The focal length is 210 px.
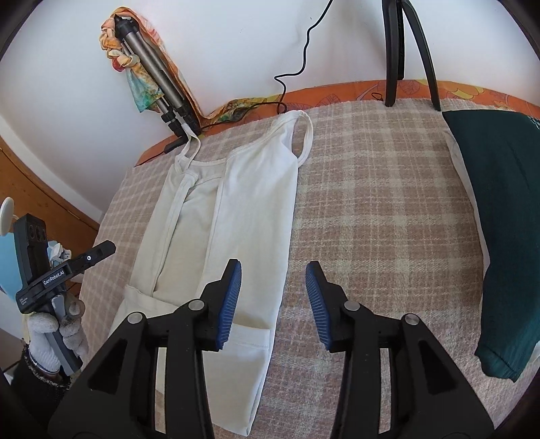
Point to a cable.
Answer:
(304,51)

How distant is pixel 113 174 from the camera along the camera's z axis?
723 millimetres

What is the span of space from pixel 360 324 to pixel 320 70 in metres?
0.358

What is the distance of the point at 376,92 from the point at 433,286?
10.90 inches

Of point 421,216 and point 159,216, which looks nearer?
point 421,216

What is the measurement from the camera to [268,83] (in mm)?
325

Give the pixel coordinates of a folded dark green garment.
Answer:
(500, 236)

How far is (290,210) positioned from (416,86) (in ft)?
0.976

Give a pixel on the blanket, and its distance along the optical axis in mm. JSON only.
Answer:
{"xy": [388, 203], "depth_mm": 158}

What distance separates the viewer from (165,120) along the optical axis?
1.185 ft

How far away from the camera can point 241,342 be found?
136mm

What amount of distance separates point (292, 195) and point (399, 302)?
0.130m

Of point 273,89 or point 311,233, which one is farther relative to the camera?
point 273,89

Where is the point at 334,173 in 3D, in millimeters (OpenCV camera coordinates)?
(63, -39, 198)

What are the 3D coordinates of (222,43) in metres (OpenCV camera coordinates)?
(-0.081, -0.286, 0.259)

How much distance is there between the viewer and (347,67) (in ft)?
0.866

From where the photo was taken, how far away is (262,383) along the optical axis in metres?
0.114

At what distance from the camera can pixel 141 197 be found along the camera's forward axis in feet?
1.184

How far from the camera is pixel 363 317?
68 millimetres

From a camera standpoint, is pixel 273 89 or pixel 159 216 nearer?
pixel 159 216
